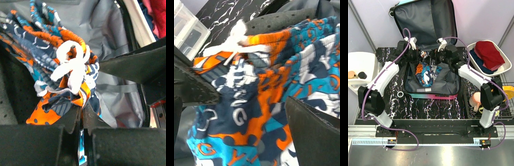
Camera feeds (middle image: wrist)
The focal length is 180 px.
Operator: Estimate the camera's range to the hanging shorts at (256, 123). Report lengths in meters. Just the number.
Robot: 0.181
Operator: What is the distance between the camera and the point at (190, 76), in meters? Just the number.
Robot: 0.138
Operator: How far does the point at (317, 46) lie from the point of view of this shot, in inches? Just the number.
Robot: 7.4
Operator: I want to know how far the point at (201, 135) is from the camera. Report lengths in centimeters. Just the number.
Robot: 16.9
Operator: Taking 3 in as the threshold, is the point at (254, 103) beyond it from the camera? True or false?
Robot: true
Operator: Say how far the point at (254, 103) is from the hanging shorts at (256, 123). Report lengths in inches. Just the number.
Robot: 1.0
